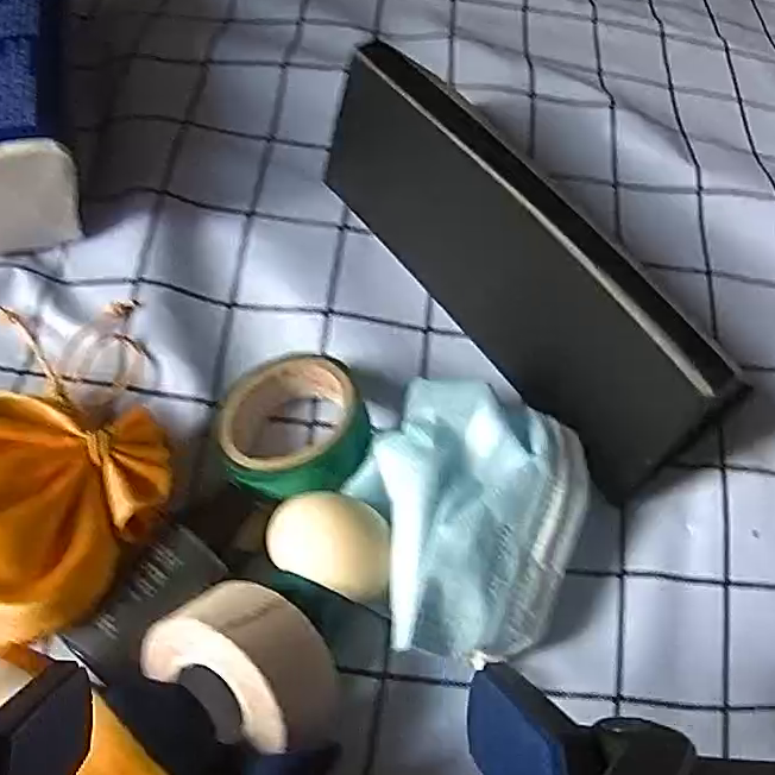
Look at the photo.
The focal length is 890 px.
Accounting for perspective, the smaller of the green tape roll at pixel (x=304, y=377) and the pale blue face mask is the green tape roll.
For the orange satin pouch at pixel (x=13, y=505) to get to the pale blue face mask, it must be dragged across the image to the right.
Horizontal move in the image needed to bring the orange satin pouch to the white tape roll at pixel (x=245, y=634): right.
